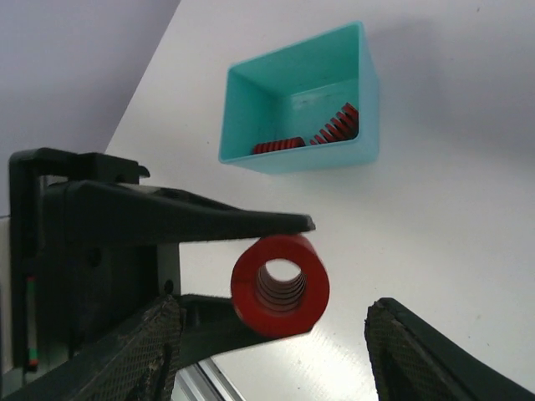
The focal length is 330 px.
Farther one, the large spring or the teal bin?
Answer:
The teal bin
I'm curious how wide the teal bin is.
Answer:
5.9 inches
